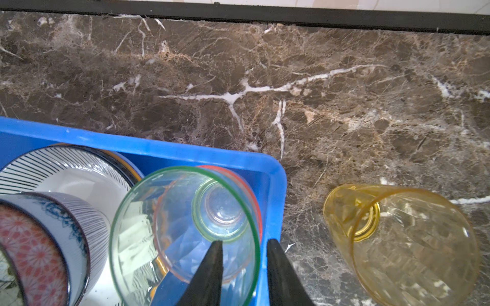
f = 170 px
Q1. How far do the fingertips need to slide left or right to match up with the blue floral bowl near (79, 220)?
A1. left: 141 millimeters

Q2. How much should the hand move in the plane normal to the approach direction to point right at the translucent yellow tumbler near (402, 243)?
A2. right: 190 millimeters / down: 97 millimeters

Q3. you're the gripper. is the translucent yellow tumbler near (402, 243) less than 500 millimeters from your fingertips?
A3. yep

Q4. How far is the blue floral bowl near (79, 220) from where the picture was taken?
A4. 148 millimeters

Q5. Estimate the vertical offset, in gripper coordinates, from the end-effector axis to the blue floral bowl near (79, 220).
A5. down: 29 millimeters

